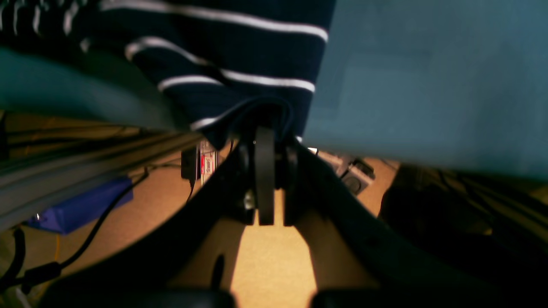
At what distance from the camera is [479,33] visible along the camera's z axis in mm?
144

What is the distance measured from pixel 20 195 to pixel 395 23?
1.333ft

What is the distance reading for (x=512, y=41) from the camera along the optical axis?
144 mm

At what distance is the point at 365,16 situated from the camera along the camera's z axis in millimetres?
147

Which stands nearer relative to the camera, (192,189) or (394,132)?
(394,132)

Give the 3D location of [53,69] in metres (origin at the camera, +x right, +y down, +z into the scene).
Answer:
(-0.177, -0.068, 0.185)

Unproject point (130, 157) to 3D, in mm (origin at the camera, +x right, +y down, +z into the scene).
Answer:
(-272, 7, 440)

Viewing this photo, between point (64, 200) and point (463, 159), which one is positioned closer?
point (463, 159)

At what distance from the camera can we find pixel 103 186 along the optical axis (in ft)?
1.220

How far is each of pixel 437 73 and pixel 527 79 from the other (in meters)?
0.058

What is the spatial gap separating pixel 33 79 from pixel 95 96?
55 millimetres

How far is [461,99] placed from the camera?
15.2 cm

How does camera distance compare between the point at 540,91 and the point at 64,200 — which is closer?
the point at 540,91

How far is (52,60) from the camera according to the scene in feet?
0.601

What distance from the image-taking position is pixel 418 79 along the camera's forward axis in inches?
5.96

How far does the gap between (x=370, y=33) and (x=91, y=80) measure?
0.210 m

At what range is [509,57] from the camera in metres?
0.146
